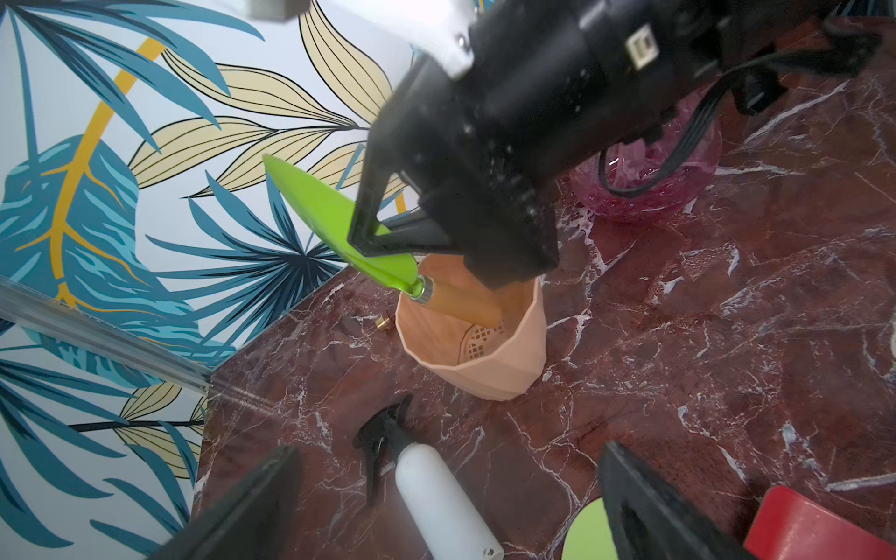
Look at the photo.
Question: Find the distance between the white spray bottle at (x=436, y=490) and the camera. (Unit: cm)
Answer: 27.7 cm.

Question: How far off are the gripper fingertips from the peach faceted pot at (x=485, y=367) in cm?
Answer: 15.1 cm.

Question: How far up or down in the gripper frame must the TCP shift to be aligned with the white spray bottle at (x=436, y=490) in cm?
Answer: Down 19.3 cm.

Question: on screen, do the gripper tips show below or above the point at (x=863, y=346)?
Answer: Below.

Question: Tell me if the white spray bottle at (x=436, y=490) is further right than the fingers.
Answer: No.

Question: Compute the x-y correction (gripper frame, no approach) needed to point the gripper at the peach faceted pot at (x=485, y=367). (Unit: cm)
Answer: Right 2.9 cm; down 7.9 cm.

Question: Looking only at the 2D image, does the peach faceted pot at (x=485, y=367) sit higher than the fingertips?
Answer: Yes.

